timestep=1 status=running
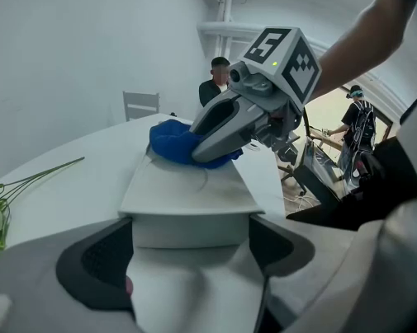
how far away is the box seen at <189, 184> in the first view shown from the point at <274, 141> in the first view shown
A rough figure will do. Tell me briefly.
Best guess: 14 cm.

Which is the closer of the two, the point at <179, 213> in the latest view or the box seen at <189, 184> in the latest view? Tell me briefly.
Closer: the point at <179, 213> in the latest view

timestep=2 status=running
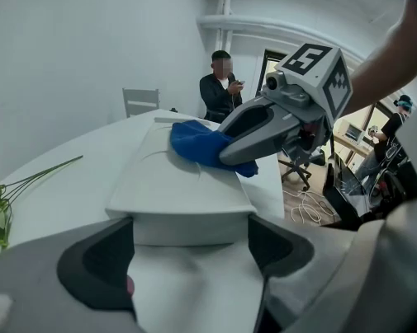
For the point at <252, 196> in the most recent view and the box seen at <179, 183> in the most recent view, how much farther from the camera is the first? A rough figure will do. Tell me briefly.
By about 12 cm.

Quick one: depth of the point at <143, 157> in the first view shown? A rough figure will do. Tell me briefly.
Roughly 16 cm.

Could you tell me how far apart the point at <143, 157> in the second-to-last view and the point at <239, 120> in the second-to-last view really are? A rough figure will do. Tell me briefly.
About 14 cm apart.

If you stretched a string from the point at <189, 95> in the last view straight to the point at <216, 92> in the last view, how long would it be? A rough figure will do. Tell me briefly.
109 cm or so.

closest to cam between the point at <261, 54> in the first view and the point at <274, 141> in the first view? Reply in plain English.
The point at <261, 54> in the first view, by the look of it.

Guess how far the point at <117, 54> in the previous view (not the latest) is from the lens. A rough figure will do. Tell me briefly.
Approximately 68 cm.

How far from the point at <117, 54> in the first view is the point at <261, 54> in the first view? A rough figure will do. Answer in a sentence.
They're about 137 cm apart.

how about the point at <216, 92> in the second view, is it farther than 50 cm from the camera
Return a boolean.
True

